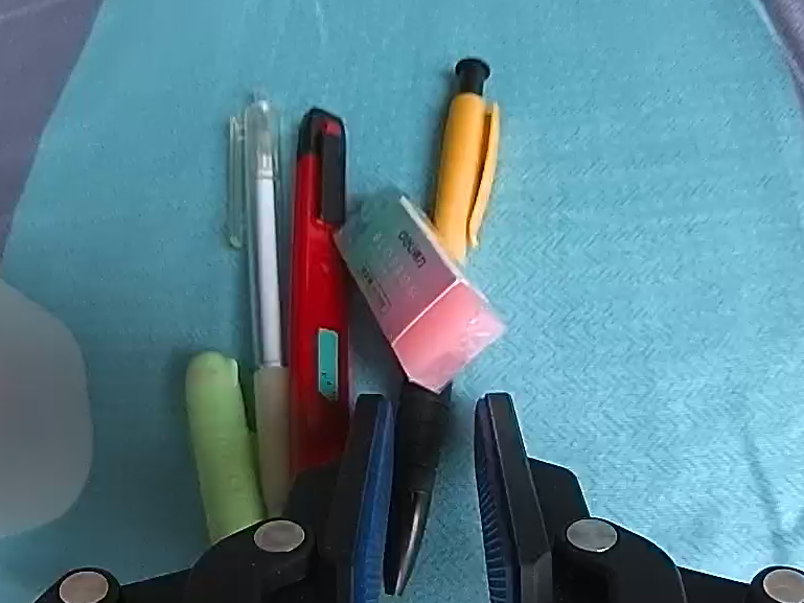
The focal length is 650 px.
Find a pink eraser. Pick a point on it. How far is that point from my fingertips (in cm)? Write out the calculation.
Where the fingertips would meet: pixel (439, 423), depth ≈ 12.9 cm
Pink eraser: pixel (430, 312), depth ≈ 12.4 cm
Forward = object depth - fingertip depth = 12.4 - 12.9 = -0.5 cm
Right of the fingertips ≈ -0.2 cm
Down from the fingertips ≈ -2.4 cm
Distance = √(forward² + right² + down²) = √((-0.5)² + (-0.2)² + (-2.4)²) = 2.5 cm
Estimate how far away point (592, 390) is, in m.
0.131
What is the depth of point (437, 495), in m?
0.127
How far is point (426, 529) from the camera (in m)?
0.124
